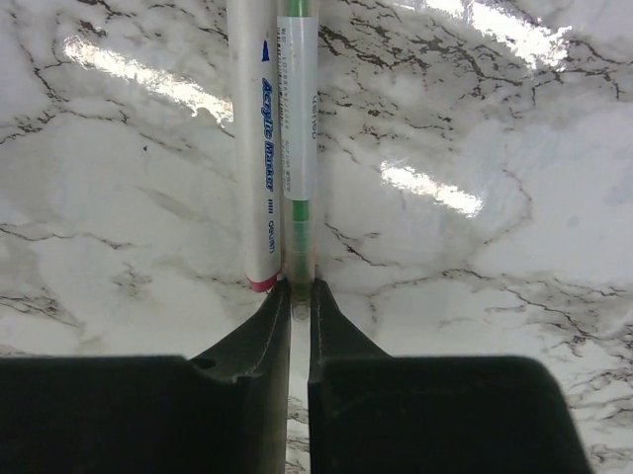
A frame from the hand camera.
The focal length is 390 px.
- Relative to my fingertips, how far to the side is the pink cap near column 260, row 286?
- 0.6 in left
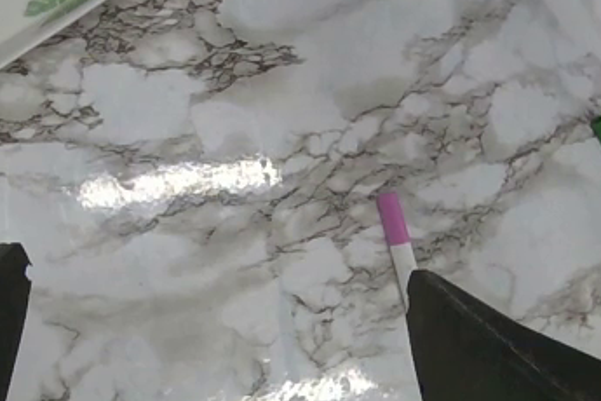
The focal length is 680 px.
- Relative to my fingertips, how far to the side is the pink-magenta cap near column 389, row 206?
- 3.6 in right
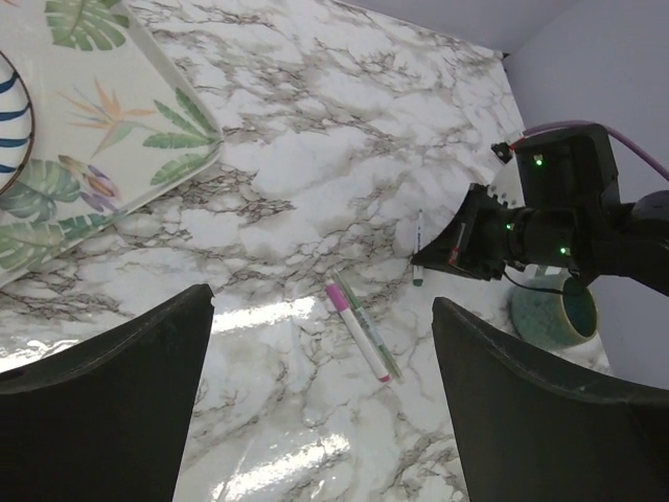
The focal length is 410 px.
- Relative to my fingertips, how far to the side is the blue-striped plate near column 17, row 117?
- 9.8 in left
